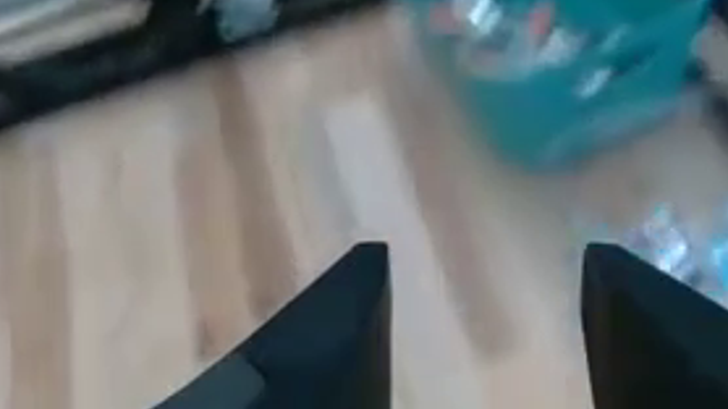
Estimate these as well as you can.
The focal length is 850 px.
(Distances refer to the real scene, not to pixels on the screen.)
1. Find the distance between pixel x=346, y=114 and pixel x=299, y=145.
46 mm
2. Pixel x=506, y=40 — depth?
692 mm
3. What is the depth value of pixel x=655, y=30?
516 mm
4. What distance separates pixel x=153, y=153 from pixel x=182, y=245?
107 mm
